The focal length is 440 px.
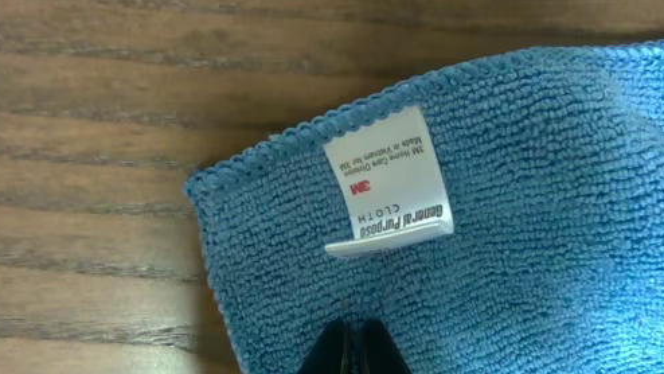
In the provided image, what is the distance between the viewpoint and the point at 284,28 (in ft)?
0.300

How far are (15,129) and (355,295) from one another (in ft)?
0.256

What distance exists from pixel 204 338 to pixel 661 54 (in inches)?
4.62

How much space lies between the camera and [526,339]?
0.304ft

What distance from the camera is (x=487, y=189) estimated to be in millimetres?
91

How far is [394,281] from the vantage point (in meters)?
0.093

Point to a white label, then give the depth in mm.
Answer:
(387,180), 91 mm

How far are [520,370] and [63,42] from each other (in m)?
0.118

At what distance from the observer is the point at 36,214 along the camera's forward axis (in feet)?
0.305

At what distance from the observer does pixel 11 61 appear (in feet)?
0.297

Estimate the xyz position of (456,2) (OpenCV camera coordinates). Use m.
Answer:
(0.027, -0.039, 0.092)

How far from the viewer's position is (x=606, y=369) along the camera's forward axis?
0.093 m

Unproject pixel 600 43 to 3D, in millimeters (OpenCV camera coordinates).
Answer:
(59, -32, 93)

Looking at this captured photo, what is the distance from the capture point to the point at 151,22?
91mm
